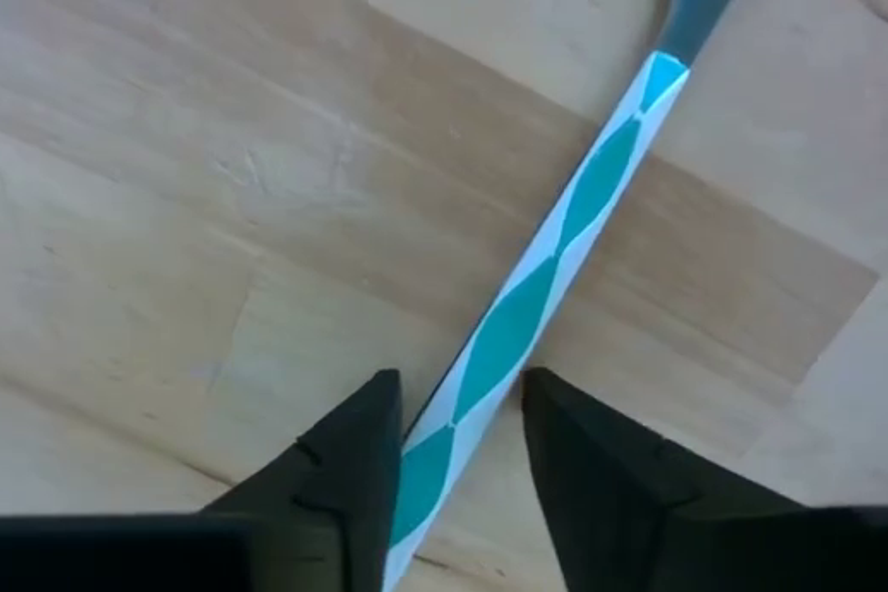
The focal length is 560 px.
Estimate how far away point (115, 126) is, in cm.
8.9
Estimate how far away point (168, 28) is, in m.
0.084
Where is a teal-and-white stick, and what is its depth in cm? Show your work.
Position in the image: (460, 410)
Edges: (511, 273), (560, 302)
Size in the image = sqrt((560 - 511)^2 + (302 - 273)^2) = 57 px
Physical size ≈ 1.0 cm
Depth = focal length * physical size / size in the image = 560 * 1.0 / 57 = 9.8 cm
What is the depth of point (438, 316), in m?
0.101
